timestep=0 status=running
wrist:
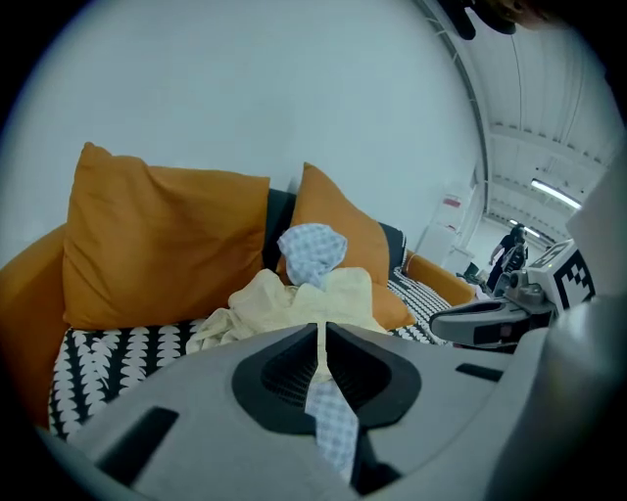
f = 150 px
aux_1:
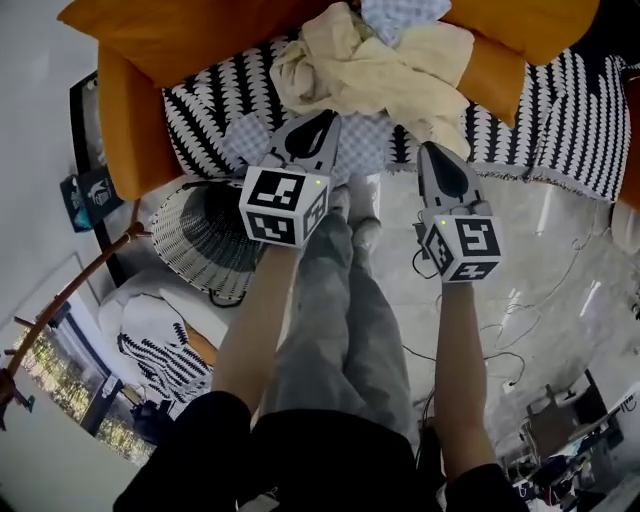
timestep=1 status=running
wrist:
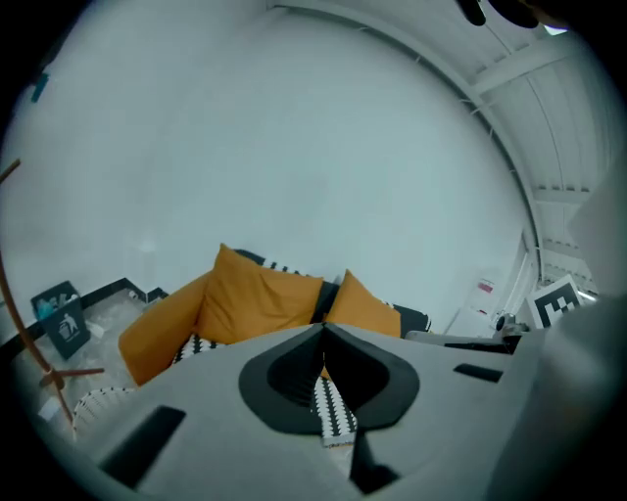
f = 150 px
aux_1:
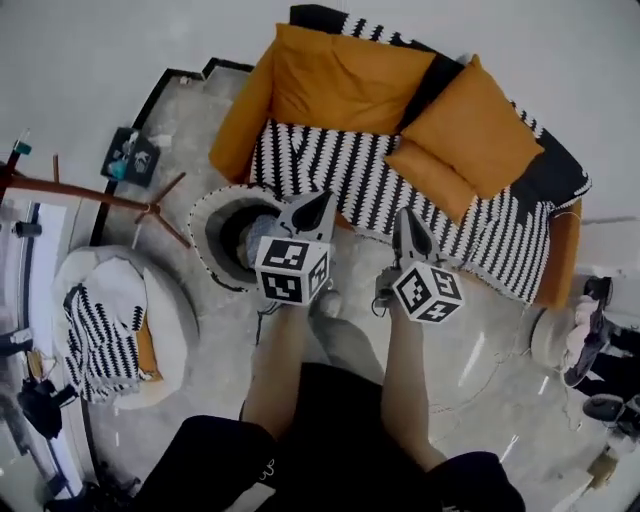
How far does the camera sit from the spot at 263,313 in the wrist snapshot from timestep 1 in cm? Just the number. 53.9
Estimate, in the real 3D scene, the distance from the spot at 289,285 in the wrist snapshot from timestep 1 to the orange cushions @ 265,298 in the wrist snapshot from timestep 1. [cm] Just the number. 12.2
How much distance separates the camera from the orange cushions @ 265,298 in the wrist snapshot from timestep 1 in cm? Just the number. 55.9
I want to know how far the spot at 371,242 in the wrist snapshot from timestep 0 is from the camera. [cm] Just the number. 49.5
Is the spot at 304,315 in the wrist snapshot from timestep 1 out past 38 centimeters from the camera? Yes.
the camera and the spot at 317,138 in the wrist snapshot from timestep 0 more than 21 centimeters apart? Yes.
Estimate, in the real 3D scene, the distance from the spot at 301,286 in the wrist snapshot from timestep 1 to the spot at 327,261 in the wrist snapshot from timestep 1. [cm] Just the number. 24.1
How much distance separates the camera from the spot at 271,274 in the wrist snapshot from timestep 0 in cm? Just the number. 28.2
